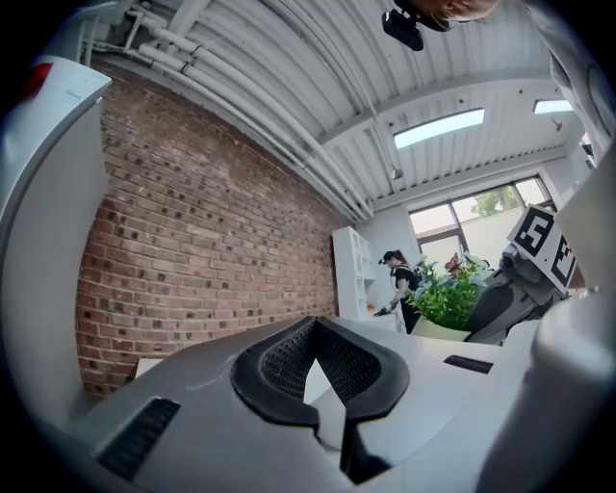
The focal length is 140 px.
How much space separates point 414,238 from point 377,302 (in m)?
1.29

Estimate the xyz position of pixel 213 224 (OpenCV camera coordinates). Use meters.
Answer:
(-0.603, -0.133, 0.807)

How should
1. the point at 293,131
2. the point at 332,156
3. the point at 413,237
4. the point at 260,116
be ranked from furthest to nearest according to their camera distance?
1. the point at 413,237
2. the point at 332,156
3. the point at 293,131
4. the point at 260,116

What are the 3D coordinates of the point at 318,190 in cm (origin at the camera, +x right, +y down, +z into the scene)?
(11.7, -81.0, 202.7)

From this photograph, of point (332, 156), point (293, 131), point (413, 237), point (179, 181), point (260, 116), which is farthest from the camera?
point (413, 237)

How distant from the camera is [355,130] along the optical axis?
1286mm

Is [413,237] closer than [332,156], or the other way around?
[332,156]

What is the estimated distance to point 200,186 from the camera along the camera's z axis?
2.520 feet

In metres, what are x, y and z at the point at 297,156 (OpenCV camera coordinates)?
(-0.137, -1.011, 1.488)

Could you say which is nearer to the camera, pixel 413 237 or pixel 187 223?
pixel 187 223

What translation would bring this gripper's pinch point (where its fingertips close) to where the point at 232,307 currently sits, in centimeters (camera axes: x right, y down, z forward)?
(-48.1, 32.3, 68.0)

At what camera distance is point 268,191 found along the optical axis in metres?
1.24

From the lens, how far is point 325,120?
1.34 m

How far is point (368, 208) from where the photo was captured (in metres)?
2.41

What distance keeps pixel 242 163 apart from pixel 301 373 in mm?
1375

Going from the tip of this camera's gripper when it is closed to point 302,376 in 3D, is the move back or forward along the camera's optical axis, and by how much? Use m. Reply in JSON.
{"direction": "back", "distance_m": 0.028}

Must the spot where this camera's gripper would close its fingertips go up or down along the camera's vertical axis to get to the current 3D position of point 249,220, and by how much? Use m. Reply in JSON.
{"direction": "up", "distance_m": 0.248}

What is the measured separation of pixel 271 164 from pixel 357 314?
1840 millimetres

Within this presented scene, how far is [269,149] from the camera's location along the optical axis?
4.519ft

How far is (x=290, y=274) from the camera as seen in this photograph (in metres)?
1.24

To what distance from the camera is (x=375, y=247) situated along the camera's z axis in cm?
260.4

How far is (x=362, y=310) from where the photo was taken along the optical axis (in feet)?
5.10

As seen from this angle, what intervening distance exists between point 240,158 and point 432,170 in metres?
2.85

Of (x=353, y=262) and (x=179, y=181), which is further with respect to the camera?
(x=353, y=262)

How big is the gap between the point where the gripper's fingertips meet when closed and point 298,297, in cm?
122.2

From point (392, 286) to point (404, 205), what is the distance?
1537 millimetres

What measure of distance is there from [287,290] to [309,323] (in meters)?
1.14
